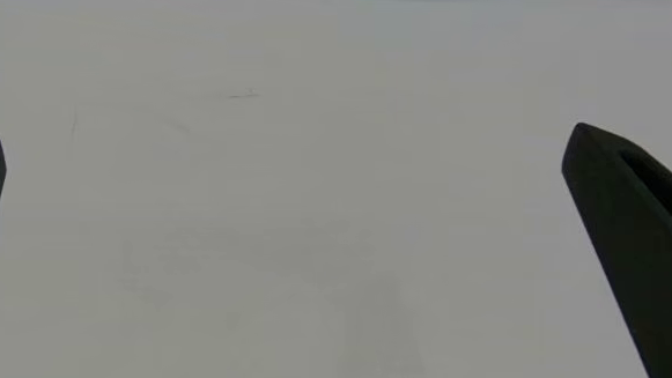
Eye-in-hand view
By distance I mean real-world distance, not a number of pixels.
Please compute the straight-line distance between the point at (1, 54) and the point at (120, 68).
5.5 cm
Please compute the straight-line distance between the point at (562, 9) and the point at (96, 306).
30.3 cm
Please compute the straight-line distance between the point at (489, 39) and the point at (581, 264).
15.1 cm
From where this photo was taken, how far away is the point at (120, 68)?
32.4 cm
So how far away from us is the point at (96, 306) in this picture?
22.6 cm
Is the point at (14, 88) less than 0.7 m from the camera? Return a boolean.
True
